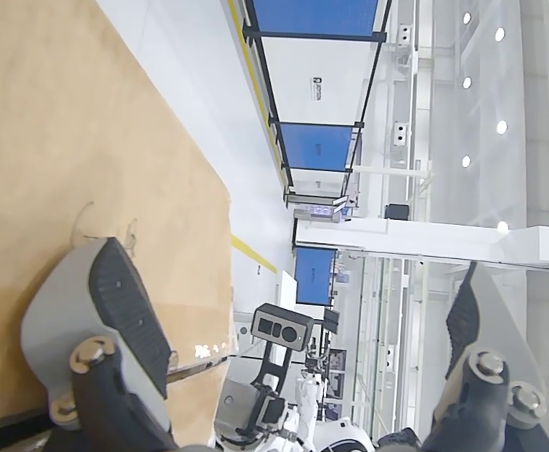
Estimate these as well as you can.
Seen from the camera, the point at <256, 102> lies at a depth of 143.6 inches.
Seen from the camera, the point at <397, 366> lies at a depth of 277.9 inches.
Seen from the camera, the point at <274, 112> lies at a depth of 162.3 inches.
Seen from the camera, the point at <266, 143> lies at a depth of 174.8 inches.
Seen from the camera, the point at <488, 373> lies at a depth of 2.9 inches.
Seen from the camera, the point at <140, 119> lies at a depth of 5.4 inches.
